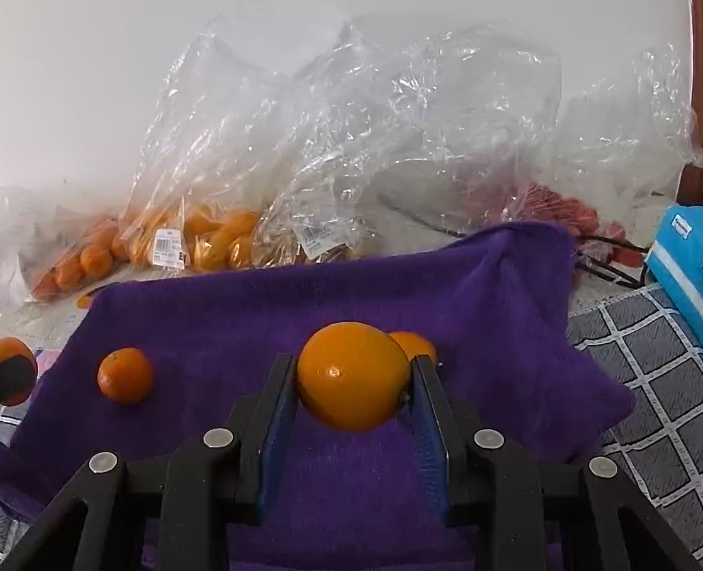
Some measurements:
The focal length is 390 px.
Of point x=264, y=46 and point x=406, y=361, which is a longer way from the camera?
point x=264, y=46

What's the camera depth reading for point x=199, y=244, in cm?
33.4 cm

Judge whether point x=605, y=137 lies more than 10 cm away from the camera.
yep

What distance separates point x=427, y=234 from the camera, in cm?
30.3 cm

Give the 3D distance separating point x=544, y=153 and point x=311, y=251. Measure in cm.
23.4 cm

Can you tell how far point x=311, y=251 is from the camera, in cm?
31.1 cm

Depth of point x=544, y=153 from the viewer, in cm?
31.7 cm

